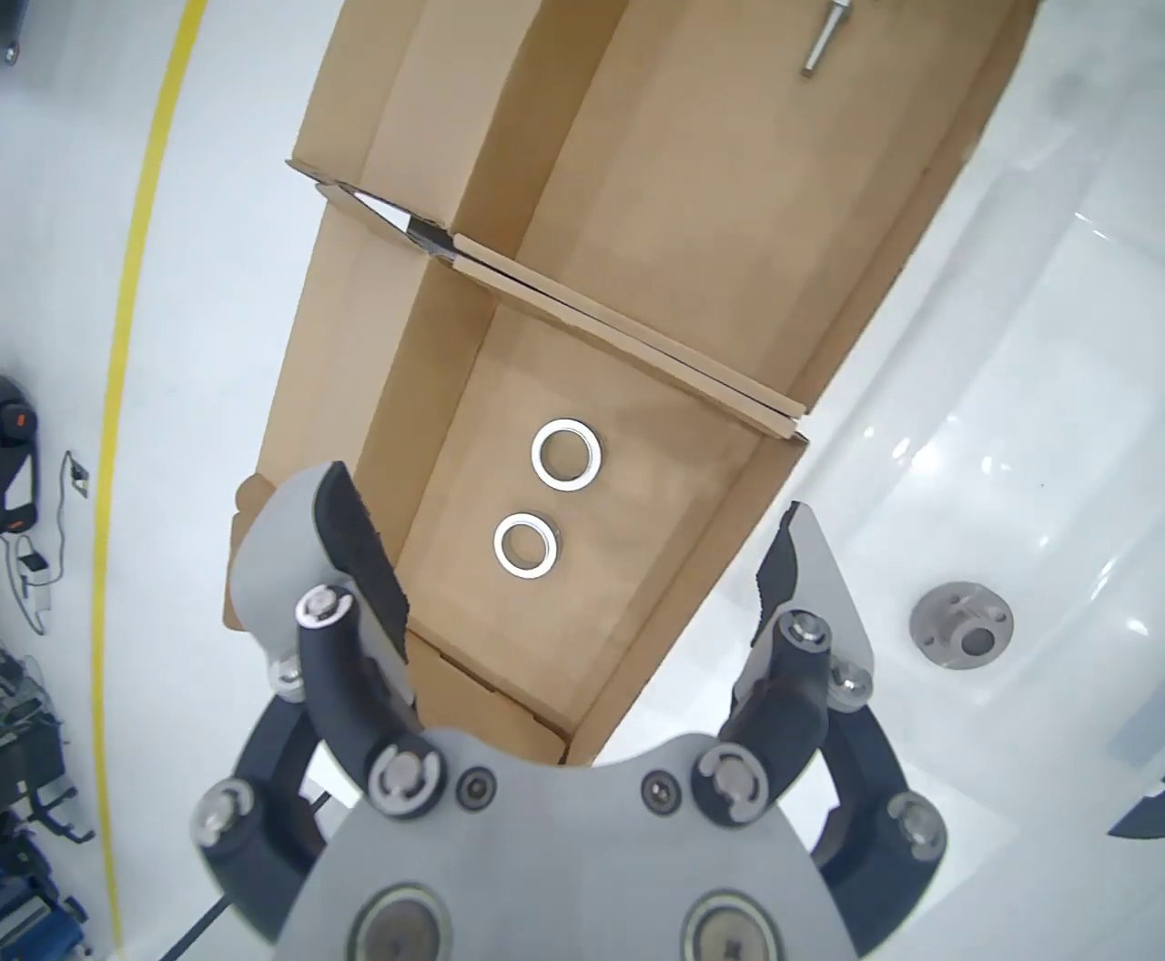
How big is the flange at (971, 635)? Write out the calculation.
True size ≈ 5.1 cm
Edges: (928, 592), (995, 659)
Apparent size = √((995 - 928)² + (659 - 592)²) = 95 px
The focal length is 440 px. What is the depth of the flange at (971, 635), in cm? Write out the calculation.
Depth = focal length · true size / apparent size = 440 · 5.1 / 95 = 23.6 cm
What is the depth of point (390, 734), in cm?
6.6
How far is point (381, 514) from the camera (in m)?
0.331
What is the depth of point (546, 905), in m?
0.046
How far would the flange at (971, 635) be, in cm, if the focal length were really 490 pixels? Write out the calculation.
Depth = focal length · true size / apparent size = 490 · 5.1 / 95 = 26.3 cm
